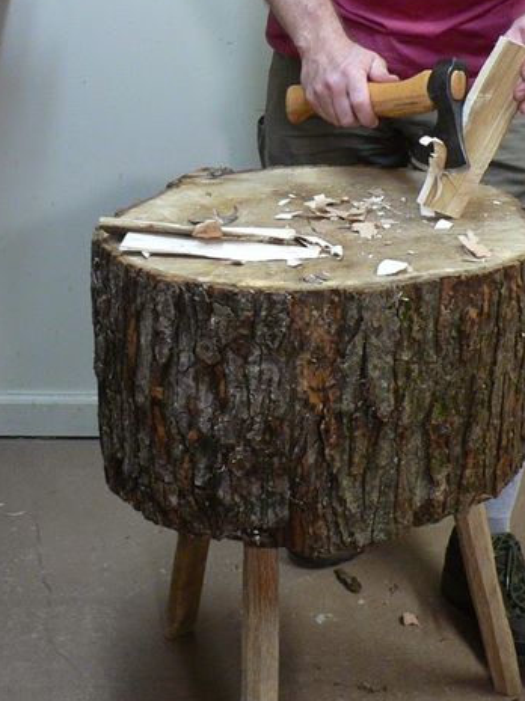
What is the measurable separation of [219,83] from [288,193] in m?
0.81

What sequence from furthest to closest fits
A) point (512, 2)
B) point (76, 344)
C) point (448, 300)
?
1. point (76, 344)
2. point (512, 2)
3. point (448, 300)

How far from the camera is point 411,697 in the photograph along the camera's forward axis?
2.15 metres

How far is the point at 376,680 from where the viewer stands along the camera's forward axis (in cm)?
219

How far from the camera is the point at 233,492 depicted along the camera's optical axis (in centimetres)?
169

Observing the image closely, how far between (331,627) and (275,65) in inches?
33.8

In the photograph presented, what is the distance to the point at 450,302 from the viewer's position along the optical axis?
1604 mm

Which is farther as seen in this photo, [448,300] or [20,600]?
[20,600]

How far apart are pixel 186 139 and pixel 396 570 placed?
0.84 m

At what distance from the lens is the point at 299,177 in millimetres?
1922

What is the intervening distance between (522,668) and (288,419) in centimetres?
75

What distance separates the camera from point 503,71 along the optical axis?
1730 mm

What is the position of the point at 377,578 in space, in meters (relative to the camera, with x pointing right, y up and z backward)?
(0.18, -0.36, -2.43)

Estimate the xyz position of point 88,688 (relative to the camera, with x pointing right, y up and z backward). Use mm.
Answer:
(-249, -479, -2172)

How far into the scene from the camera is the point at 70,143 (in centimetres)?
266

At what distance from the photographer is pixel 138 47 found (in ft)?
8.47

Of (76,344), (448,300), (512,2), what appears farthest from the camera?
(76,344)

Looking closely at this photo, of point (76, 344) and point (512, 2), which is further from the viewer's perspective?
point (76, 344)

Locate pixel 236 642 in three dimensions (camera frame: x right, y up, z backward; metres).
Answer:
(-0.04, -0.43, -2.27)

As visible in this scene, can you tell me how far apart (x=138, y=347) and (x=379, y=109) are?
17.0 inches

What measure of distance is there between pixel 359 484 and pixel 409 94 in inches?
18.2

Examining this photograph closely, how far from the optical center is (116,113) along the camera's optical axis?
2.64 metres
